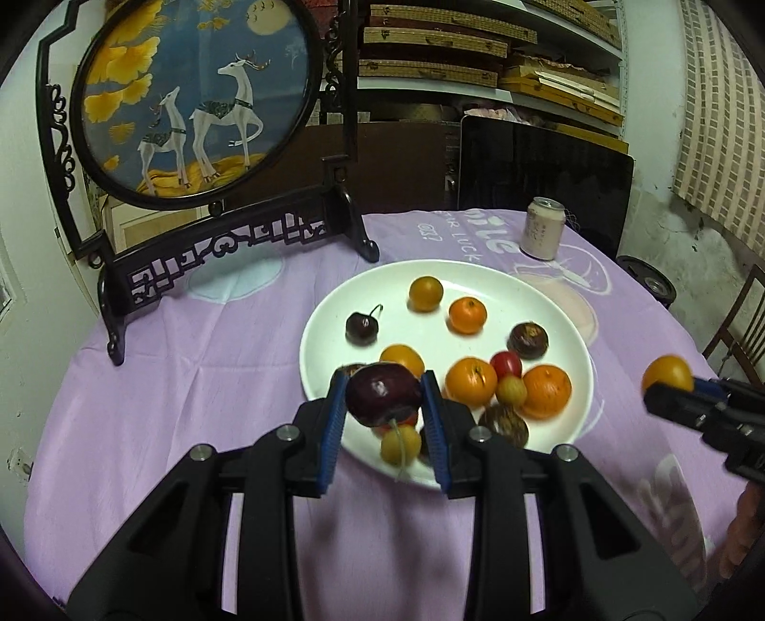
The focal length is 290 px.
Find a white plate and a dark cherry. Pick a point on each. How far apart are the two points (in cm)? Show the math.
White plate: pixel (511, 303), depth: about 30.5 cm
Dark cherry: pixel (362, 328), depth: about 26.0 cm
Gap in the image plane: about 16.2 cm
Depth gap = 30.5 - 26.0 = 4.5 cm
Straight-line distance = sqrt(gap in the image plane^2 + depth gap^2) = sqrt(16.2^2 + 4.5^2) = 16.8 cm
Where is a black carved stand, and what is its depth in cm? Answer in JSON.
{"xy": [134, 279], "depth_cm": 27.9}
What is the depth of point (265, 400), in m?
0.226
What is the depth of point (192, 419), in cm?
19.8
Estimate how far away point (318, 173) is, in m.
0.970
